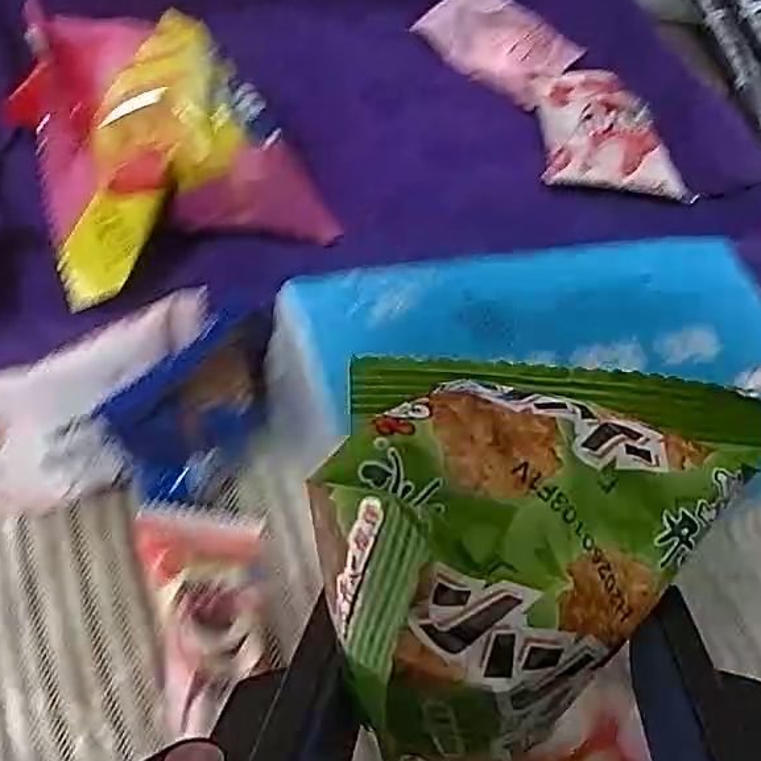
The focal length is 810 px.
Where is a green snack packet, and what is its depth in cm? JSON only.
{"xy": [501, 512], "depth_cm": 9.3}
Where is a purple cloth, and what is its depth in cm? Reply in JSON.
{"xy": [429, 166], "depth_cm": 31.3}
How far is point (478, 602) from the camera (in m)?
0.088
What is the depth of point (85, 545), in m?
0.201
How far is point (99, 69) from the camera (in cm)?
21.0
